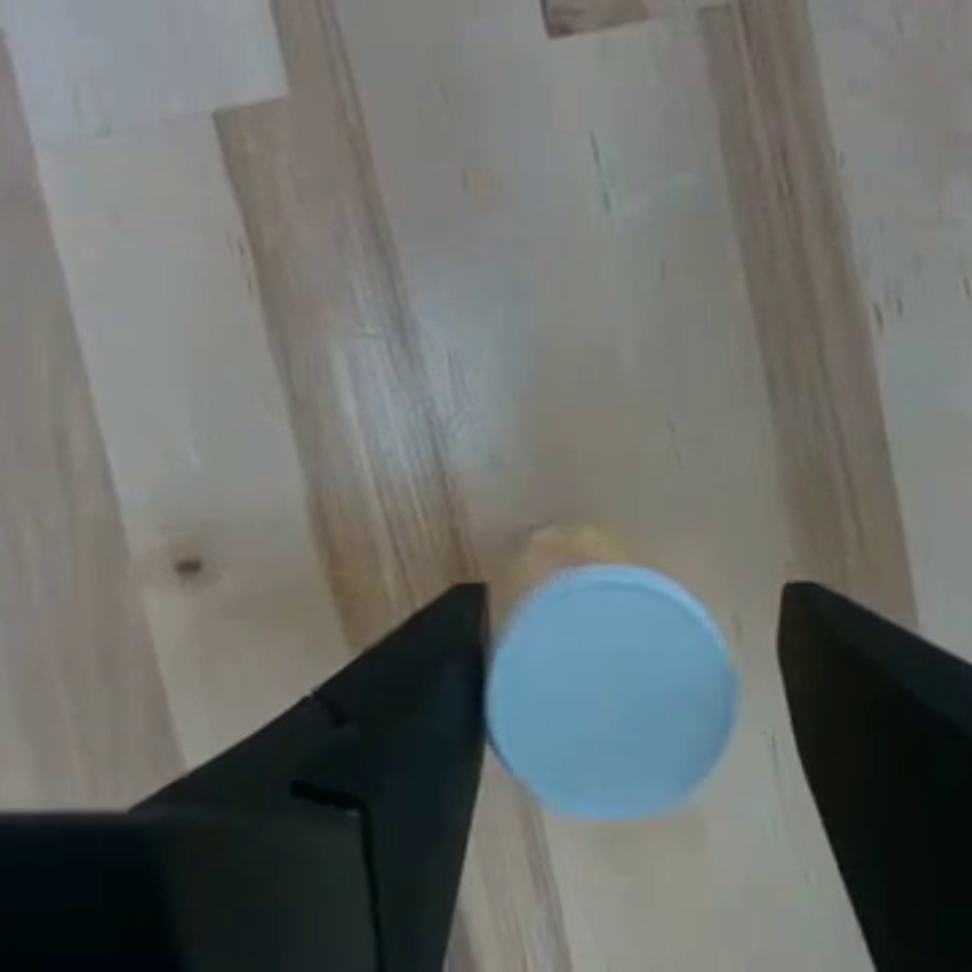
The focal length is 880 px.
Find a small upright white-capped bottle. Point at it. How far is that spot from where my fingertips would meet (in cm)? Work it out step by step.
Where the fingertips would meet: pixel (658, 627), depth ~ 10.9 cm
Small upright white-capped bottle: pixel (611, 692), depth ~ 9.1 cm
Ahead = object depth - fingertip depth = 9.1 - 10.9 = -1.8 cm
Right of the fingertips ~ -0.7 cm
Down from the fingertips ~ 0.4 cm
Straight-line distance = sqrt(ahead**2 + right**2 + down**2) = sqrt((-1.8)**2 + (-0.7)**2 + 0.4**2) = 2.0 cm
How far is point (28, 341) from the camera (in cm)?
14.7
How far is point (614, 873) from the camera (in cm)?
15.3
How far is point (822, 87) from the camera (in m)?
0.147
